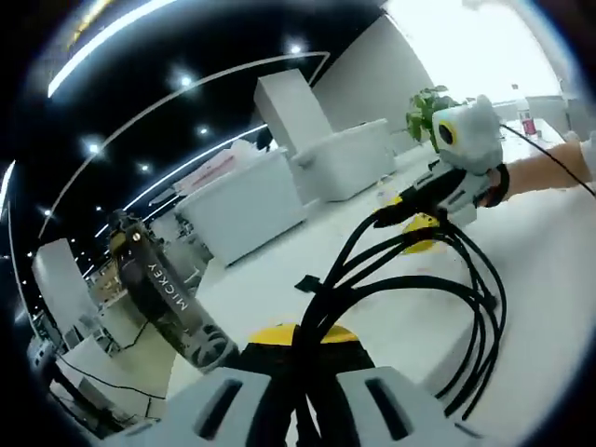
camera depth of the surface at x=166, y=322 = 15.0 centimetres
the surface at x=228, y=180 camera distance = 57.8 centimetres
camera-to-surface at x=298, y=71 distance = 259.5 centimetres
